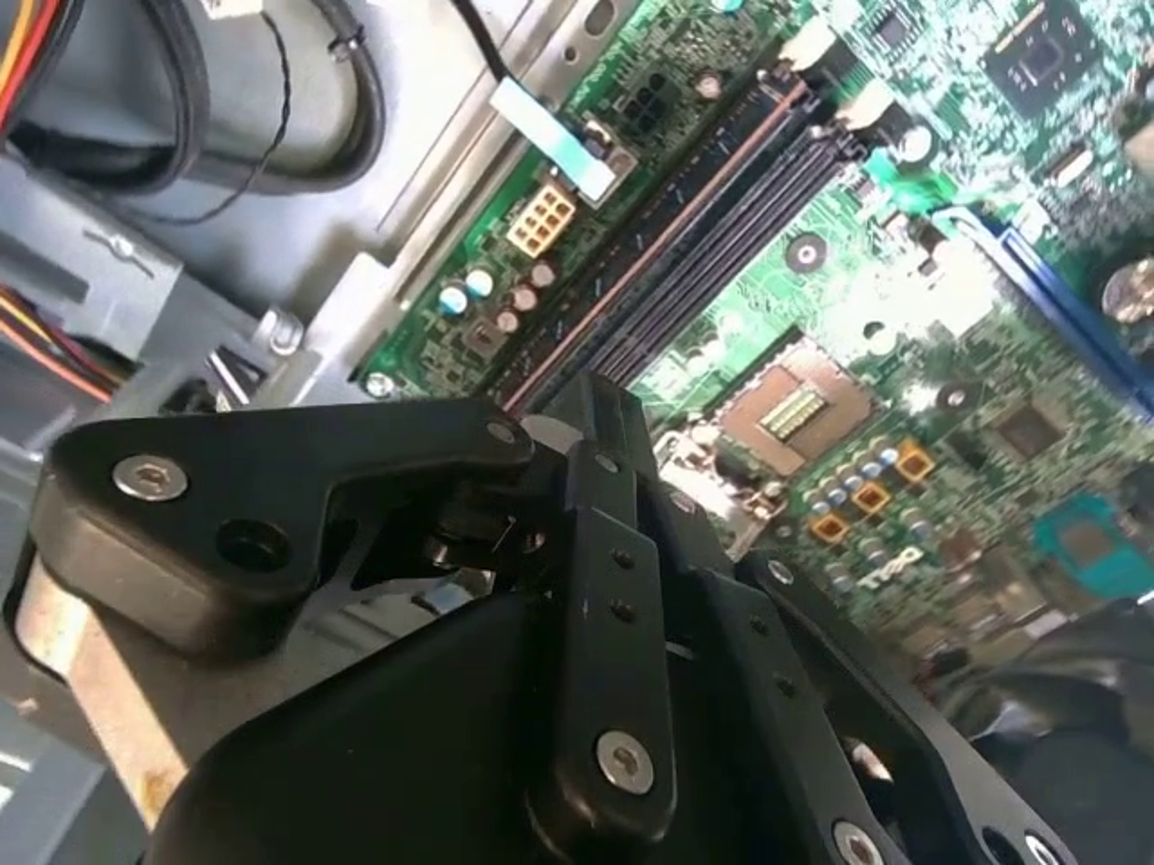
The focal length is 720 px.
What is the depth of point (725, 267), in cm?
20.6
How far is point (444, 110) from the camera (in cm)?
20.3
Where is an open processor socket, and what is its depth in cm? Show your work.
Position in the image: (788, 406)
Edges: (755, 453), (837, 366)
Apparent size = sqrt((837 - 755)^2 + (453 - 366)^2) = 120 px
Actual size: about 3.9 cm
Distance from the camera = focal length * actual size / apparent size = 720 * 3.9 / 120 = 23.4 cm
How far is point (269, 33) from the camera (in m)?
0.192
